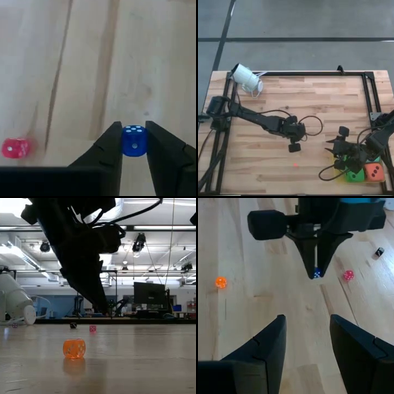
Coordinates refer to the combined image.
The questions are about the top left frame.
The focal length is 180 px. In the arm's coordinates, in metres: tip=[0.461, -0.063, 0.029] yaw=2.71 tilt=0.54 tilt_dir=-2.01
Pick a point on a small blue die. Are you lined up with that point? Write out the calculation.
Small blue die: at (133, 140)
Spot straight below the gripper: (134, 127)
Gap right in the image ~ -0.002 m
Gap up in the image ~ -0.006 m
Image right, in the arm's axes = (cos(yaw), sin(yaw)) = (cos(2.71), sin(2.71)) = (-0.908, 0.418)
Image up, in the arm's axes = (-sin(yaw), cos(yaw)) = (-0.418, -0.908)
Move = gap right * image right + gap up * image up = -0.002 * (-0.908, 0.418) + (-0.006) * (-0.418, -0.908) = (0.004, 0.005) m
Target = tip + move = (0.461, -0.063) + (0.004, 0.005) = (0.465, -0.058) m
Length of the move = sqrt(0.004**2 + 0.005**2) = 0.006 m
Lined up (within 0.02 m)? 0.006 < 0.02, so yes
